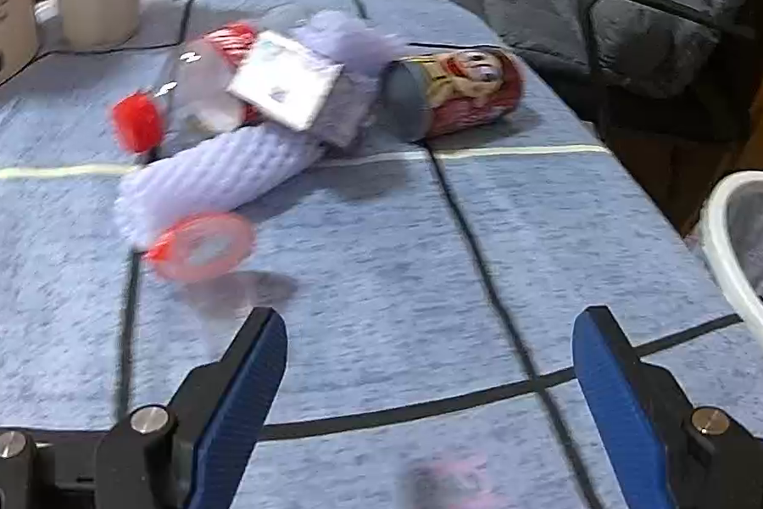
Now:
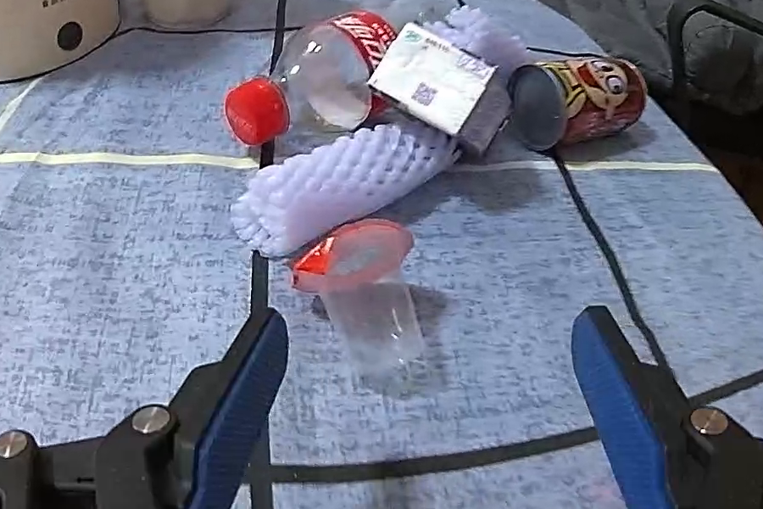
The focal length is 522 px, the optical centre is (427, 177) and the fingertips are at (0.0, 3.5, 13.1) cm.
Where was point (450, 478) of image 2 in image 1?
[284, 445]
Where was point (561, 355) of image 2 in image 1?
[404, 335]
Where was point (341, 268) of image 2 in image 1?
[194, 258]
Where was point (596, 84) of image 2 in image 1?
[462, 74]
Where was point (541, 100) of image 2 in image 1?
[407, 93]
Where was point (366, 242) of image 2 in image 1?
[213, 233]
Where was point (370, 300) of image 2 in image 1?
[229, 286]
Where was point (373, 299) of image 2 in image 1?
[231, 285]
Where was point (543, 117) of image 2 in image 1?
[411, 109]
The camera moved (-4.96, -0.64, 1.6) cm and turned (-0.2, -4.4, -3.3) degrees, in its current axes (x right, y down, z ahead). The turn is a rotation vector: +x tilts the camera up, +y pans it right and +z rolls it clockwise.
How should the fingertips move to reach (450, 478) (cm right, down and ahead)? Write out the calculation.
Match in image 1: (284, 445)
Lens distortion: too large to triangulate
Depth by eye ≈ 14.8 cm
Right of the camera ≈ 0.8 cm
Down from the camera ≈ 9.7 cm
Offset = (right, down, depth) - fingertips = (0.8, 9.7, 14.8) - (0.0, 3.5, 13.1) = (0.8, 6.2, 1.7) cm
If I closed now, would that point be between the fingertips? no
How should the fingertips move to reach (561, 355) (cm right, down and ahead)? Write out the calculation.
Match in image 1: (404, 335)
Lens distortion: too large to triangulate
Depth by eye ≈ 19.4 cm
Right of the camera ≈ 5.3 cm
Down from the camera ≈ 7.1 cm
Offset = (right, down, depth) - fingertips = (5.3, 7.1, 19.4) - (0.0, 3.5, 13.1) = (5.3, 3.6, 6.3) cm
If I closed now, would that point be between the fingertips? no
